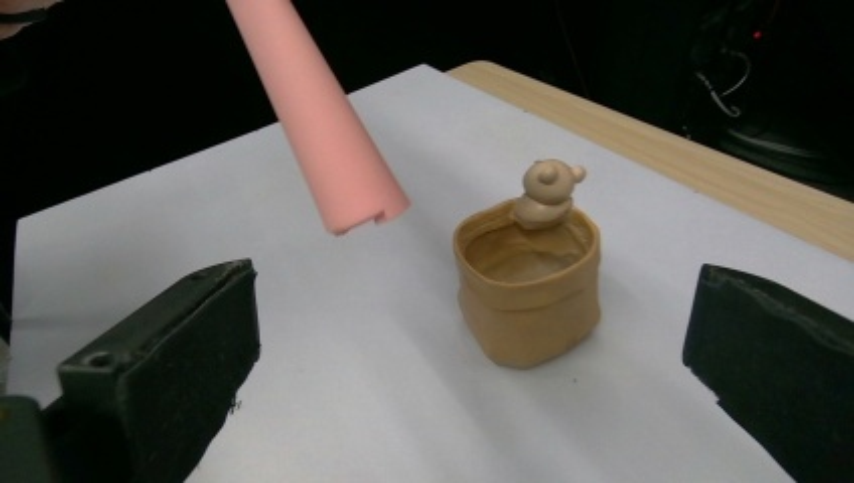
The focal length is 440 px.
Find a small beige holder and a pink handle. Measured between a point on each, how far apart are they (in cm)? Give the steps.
Small beige holder: at (526, 244), depth ≈ 27.0 cm
Pink handle: at (353, 186), depth ≈ 14.0 cm
Gap in the image plane ≈ 8.7 cm
Depth gap = 27.0 − 14.0 = 13.0 cm
Total distance = √(gap in the image plane² + depth gap²) = √(8.7² + 13.0²) = 15.6 cm
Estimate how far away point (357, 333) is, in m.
0.29
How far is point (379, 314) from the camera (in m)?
0.30
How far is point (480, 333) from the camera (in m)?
0.25
